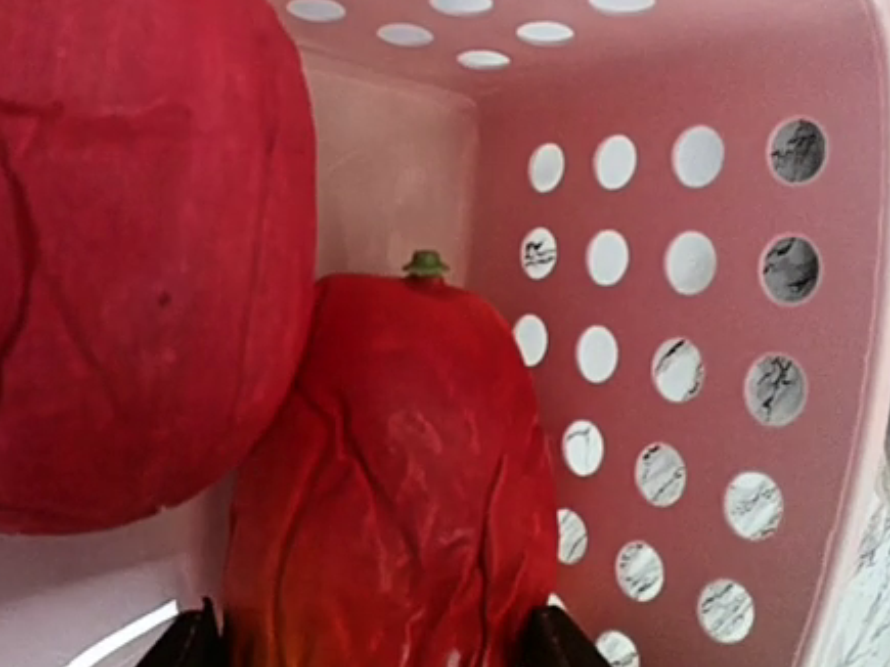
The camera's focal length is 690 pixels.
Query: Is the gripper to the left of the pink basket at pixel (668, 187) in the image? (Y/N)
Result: Y
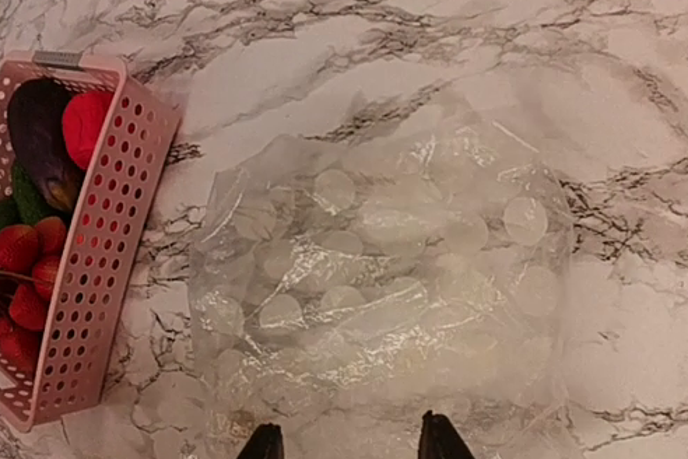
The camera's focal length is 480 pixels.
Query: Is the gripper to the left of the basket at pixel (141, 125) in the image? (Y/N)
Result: N
